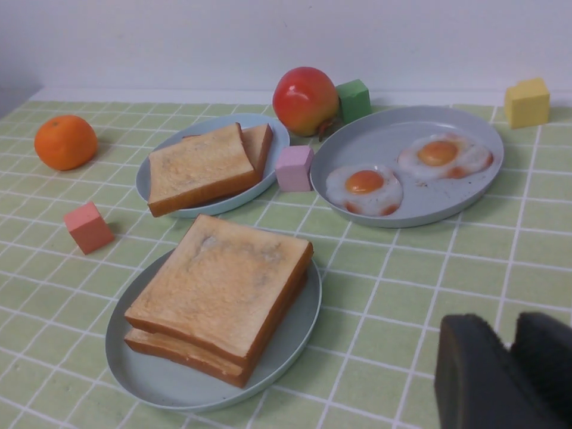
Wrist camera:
Query: Can you tell how far the toast plate at pixel 143,179 is from the camera, in mm? No need to be exact.
Result: ~637 mm
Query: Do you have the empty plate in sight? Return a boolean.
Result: false
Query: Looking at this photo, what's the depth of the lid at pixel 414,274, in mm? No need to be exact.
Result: not in the image
Query: Depth of the spot at 428,133 from the viewer, in mm? No need to be exact.
Result: ~581 mm
